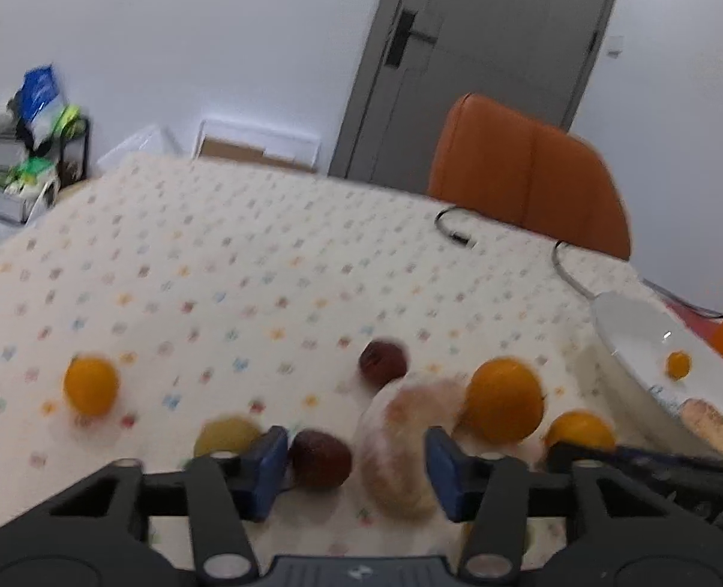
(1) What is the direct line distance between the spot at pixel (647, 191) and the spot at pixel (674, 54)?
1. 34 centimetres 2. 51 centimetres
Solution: 2
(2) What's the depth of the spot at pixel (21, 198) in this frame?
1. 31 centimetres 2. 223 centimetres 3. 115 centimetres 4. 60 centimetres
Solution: 3
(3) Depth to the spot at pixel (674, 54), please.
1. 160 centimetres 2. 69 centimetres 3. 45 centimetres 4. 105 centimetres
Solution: 4
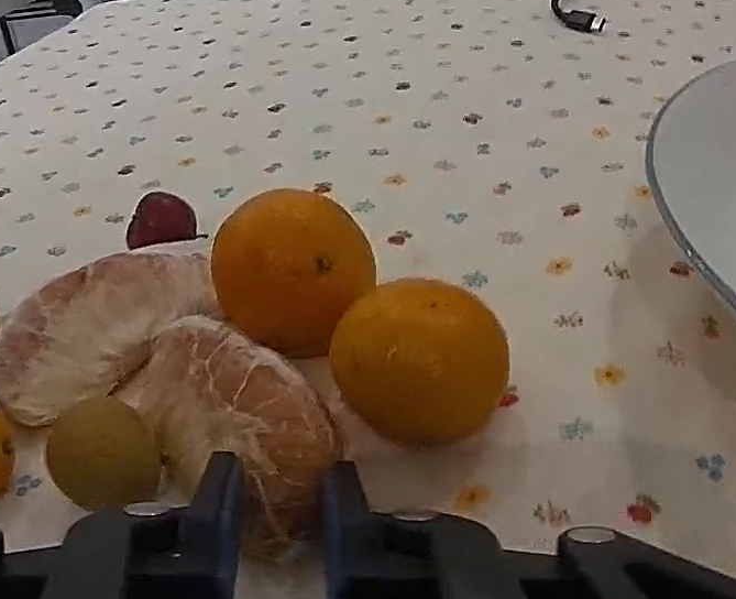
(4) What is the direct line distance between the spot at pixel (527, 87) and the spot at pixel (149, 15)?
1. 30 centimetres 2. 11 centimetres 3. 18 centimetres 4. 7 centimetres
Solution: 1
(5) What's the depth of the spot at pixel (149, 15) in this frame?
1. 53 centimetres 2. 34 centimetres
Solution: 1
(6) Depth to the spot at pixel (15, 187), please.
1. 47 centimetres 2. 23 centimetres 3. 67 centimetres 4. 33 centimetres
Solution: 4
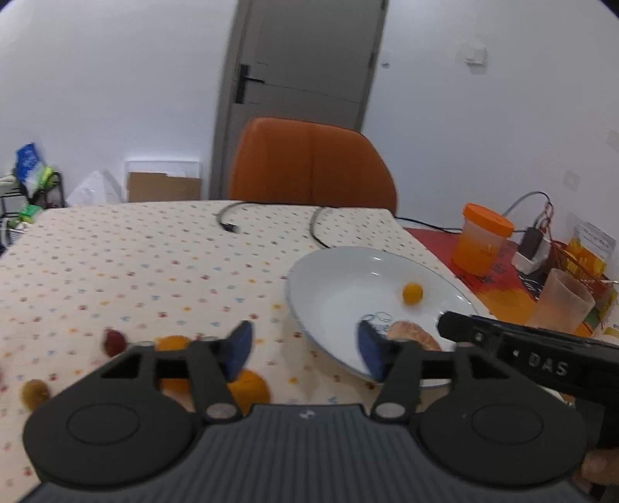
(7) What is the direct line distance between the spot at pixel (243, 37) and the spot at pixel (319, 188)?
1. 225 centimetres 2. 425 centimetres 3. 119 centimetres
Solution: 3
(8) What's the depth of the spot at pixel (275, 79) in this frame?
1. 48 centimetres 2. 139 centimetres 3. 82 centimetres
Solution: 2
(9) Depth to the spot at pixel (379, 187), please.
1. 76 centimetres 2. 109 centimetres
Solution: 1
